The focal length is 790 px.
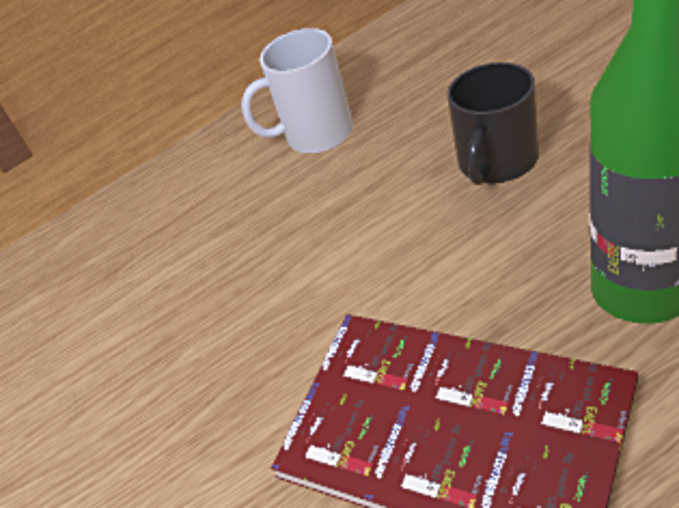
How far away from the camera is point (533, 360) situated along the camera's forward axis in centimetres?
61.6

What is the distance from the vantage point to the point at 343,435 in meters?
0.604

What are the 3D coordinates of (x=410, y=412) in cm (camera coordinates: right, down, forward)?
(5.3, 12.0, 60.6)

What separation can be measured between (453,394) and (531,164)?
0.884 ft

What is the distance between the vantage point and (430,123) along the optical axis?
33.88 inches

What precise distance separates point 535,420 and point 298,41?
0.479m

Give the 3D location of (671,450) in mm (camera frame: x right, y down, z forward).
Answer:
(221, 133, 562)

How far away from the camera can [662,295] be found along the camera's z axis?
0.611 meters

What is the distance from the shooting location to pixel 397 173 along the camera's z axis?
81.8cm

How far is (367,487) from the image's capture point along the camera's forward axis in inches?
22.46

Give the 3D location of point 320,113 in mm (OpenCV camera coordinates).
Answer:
(-22, -149, 836)

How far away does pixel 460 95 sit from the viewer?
2.546ft

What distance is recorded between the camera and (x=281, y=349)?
693 mm

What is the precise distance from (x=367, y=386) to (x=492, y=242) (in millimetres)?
188

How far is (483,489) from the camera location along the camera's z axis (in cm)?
55.3
